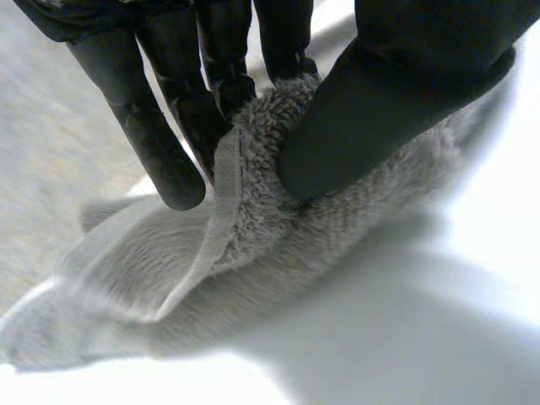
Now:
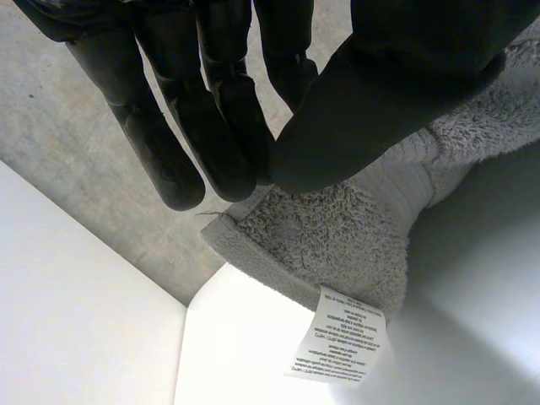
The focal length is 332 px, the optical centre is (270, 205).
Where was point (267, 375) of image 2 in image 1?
out of view
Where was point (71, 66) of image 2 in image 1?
out of view
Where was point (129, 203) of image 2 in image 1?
out of view
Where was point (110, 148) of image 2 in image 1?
out of view
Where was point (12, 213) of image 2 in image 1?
out of view
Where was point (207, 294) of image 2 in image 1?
out of view
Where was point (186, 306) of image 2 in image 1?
out of view
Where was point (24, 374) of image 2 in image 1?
out of view
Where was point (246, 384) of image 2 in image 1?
out of view
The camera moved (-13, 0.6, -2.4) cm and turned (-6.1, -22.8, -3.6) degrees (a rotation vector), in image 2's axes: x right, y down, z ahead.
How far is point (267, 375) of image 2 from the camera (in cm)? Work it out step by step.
Match in image 1: out of view, so can't triangulate
Depth ≈ 32.4 cm
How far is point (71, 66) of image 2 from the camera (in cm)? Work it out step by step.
Match in image 1: out of view, so can't triangulate
Depth ≈ 57.5 cm
